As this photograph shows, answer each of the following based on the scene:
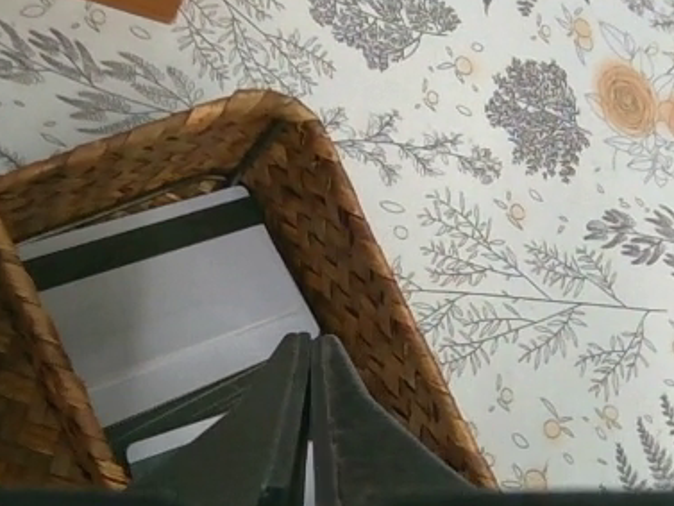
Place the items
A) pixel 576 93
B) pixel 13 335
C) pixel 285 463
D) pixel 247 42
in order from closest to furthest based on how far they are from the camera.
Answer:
pixel 285 463 → pixel 13 335 → pixel 247 42 → pixel 576 93

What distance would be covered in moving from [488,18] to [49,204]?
0.233 metres

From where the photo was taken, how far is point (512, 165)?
13.98 inches

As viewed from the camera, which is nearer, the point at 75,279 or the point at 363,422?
the point at 363,422

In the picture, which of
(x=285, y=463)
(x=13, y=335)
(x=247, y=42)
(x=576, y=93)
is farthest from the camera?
(x=576, y=93)

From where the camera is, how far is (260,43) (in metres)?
0.316

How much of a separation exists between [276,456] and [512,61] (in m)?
0.318

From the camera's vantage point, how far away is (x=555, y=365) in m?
0.340

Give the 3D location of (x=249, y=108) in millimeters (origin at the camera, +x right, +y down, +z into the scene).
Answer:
(-25, -42, 221)

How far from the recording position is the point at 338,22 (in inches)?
13.17

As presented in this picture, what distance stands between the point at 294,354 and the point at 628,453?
0.880ft

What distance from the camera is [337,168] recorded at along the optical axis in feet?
0.740

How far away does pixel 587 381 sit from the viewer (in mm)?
345

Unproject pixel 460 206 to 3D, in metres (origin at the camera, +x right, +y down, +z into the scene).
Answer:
(0.054, -0.020, 0.339)

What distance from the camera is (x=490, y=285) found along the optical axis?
336 millimetres

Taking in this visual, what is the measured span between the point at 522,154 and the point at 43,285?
220 mm

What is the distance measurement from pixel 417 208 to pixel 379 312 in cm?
9.8

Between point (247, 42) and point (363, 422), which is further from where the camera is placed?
point (247, 42)

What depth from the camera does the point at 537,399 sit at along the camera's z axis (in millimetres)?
332

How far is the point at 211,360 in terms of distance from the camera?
25.8 centimetres

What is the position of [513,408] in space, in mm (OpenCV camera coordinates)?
(75, 66, 327)

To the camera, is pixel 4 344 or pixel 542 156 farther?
pixel 542 156

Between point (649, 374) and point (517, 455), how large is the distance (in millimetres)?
85
